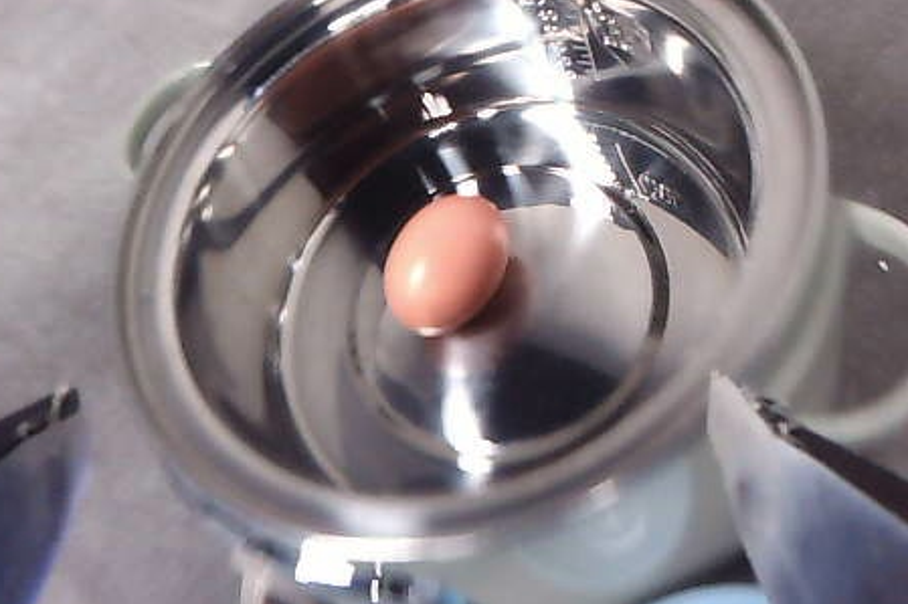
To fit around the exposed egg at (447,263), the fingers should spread 4 cm.
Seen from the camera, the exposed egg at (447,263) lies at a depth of 33 cm.
